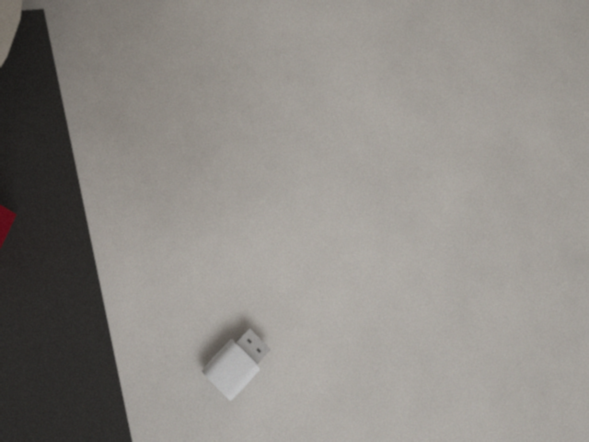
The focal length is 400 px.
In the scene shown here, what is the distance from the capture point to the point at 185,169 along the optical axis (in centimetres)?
20.6

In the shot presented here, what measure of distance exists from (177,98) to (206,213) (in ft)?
0.213

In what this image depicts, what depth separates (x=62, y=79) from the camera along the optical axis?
20.2 cm

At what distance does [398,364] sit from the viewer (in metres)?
0.208

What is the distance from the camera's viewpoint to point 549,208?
25.4cm

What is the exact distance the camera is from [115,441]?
0.560 feet

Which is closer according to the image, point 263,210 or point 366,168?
point 263,210

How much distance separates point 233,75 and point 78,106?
0.081 metres

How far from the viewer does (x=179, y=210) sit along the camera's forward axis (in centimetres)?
20.0

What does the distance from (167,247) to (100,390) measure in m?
0.068

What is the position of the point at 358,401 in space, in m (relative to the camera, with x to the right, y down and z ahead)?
(0.032, 0.089, 0.199)

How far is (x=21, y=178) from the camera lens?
0.610 feet

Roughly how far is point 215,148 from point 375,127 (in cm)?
9.4

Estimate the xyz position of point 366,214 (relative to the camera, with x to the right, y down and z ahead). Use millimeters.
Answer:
(40, -4, 224)

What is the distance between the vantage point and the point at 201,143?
211 mm

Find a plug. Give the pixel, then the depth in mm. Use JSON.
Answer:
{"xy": [236, 364], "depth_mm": 180}

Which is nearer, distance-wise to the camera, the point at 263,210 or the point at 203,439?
the point at 203,439
